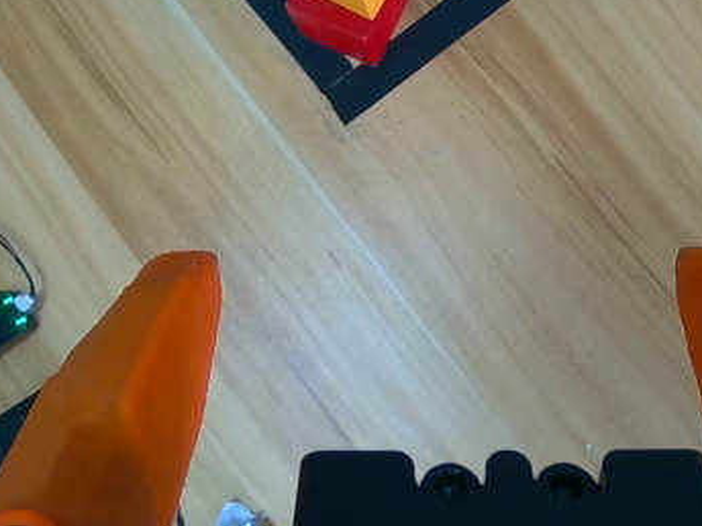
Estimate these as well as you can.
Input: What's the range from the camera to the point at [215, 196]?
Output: 39.2 centimetres
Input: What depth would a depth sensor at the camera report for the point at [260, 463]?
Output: 38.4 centimetres
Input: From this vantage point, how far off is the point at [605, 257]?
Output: 36.2 centimetres
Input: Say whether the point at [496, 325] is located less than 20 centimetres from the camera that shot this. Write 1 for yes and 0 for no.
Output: 0
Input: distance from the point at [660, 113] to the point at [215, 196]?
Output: 21.5 centimetres
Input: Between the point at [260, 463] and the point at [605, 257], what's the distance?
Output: 18.8 centimetres
